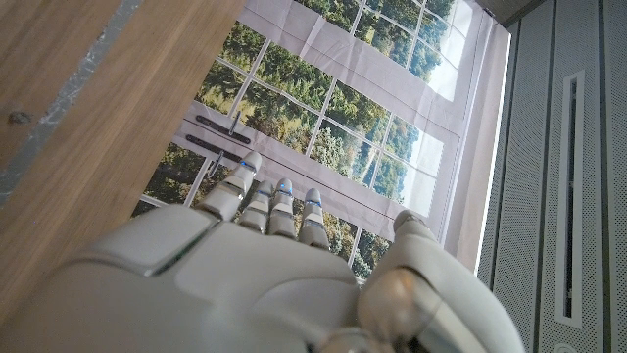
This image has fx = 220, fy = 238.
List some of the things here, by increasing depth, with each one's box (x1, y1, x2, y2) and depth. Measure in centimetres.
- wooden panel: [0, 0, 244, 322]; 28.0 cm
- printed window scene banner: [135, 0, 508, 278]; 64.3 cm
- grey perforated metal panel: [493, 2, 553, 351]; 111.3 cm
- grey perforated metal panel: [477, 23, 519, 286]; 124.8 cm

